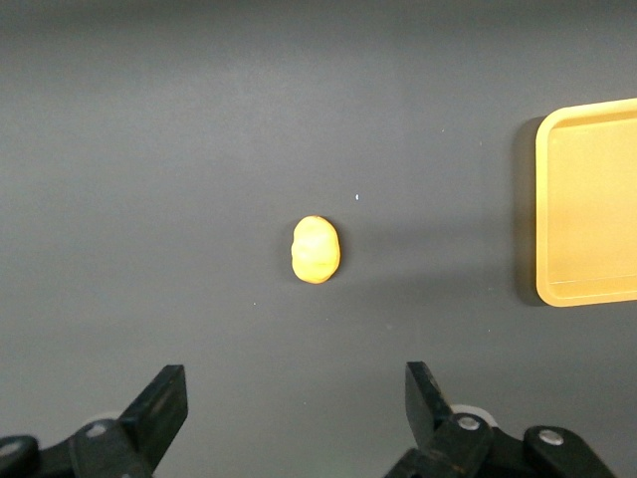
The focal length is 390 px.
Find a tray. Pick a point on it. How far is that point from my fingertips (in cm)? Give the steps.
Where the fingertips would meet: at (297, 389), depth ≈ 16.4 cm
Tray: at (587, 143), depth ≈ 50.0 cm
Forward = object depth − fingertip depth = 50.0 − 16.4 = 33.6 cm
Right of the fingertips ≈ 35.9 cm
Down from the fingertips ≈ -19.2 cm
Straight-line distance = √(forward² + right² + down²) = √(33.6² + 35.9² + (-19.2)²) = 52.8 cm
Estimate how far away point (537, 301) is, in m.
0.559
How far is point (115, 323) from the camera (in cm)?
59.8
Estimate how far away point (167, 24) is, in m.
0.495
